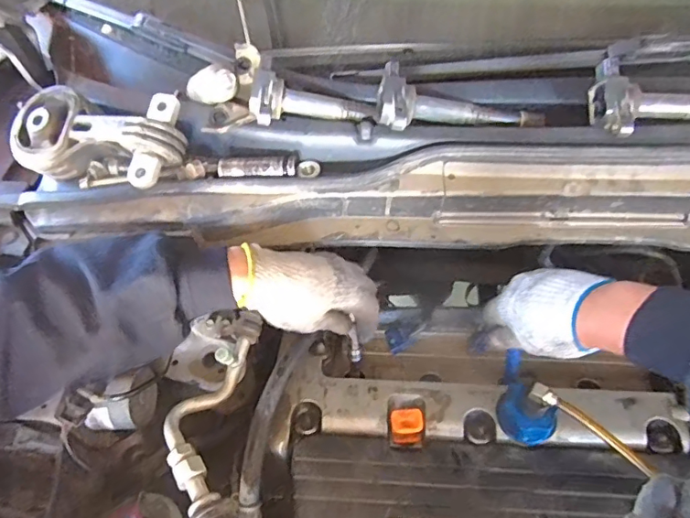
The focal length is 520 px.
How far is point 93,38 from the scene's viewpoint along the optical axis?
66.9cm

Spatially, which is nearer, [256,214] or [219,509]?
[219,509]

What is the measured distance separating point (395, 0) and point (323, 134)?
192mm

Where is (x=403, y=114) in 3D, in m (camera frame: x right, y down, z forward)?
(0.054, -0.134, 0.481)

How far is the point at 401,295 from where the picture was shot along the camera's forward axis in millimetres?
1395

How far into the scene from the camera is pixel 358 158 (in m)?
0.53

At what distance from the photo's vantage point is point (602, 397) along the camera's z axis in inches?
22.57

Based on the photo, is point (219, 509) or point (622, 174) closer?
point (219, 509)

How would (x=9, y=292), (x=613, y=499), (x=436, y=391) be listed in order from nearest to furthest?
1. (x=9, y=292)
2. (x=613, y=499)
3. (x=436, y=391)

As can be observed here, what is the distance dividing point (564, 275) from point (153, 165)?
425 mm

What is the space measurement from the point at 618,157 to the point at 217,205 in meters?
0.40

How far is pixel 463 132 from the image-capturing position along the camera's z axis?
515 millimetres

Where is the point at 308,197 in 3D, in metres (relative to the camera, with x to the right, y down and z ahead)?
(-0.037, -0.063, 0.528)

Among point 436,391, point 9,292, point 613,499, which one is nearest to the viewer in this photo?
point 9,292

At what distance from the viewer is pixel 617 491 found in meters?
0.51

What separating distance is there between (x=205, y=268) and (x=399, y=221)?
211 millimetres

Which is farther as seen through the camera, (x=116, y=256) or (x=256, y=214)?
(x=256, y=214)

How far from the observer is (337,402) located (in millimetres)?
584

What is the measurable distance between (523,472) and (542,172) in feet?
1.01

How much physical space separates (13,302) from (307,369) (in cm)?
30.7

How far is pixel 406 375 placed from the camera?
65.3 centimetres

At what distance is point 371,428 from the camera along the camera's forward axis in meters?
0.57

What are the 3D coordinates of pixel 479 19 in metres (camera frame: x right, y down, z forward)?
(0.151, -0.268, 0.578)
